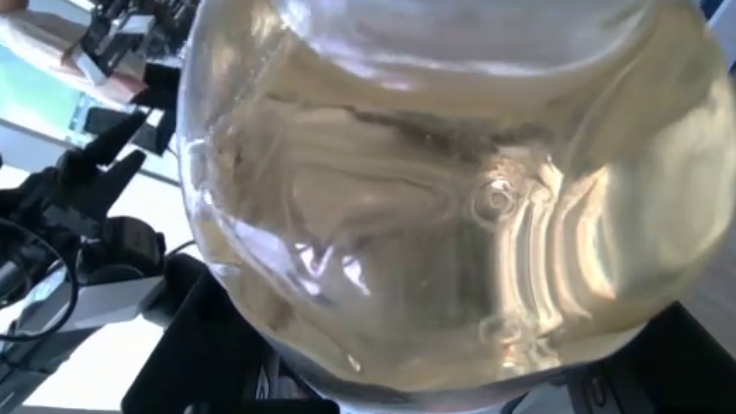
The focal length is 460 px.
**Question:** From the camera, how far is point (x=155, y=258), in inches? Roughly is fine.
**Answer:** It's 19 in away.

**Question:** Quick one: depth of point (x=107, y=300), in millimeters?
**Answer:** About 434 mm.

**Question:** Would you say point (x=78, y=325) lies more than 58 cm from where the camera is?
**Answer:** No.

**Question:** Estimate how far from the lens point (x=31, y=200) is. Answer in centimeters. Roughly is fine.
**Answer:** 39 cm or so.

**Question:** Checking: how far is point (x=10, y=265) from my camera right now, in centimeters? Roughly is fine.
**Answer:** About 40 cm from the camera.

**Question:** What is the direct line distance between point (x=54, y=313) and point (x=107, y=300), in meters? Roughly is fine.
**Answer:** Roughly 0.05 m in a straight line.

